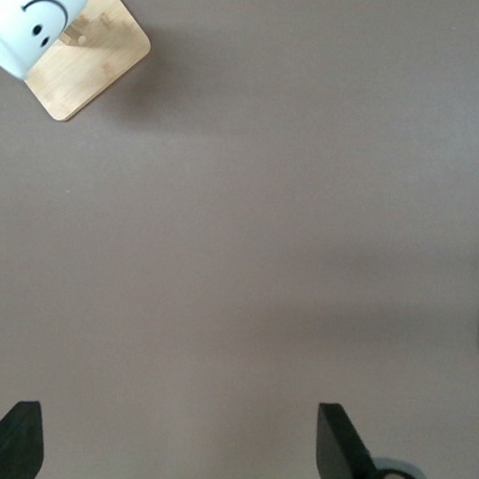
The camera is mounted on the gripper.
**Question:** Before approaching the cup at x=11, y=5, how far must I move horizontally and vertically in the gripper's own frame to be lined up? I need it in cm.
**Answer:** Left by 12.9 centimeters / up by 22.0 centimeters.

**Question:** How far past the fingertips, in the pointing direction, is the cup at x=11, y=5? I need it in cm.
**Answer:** 18.0 centimeters.

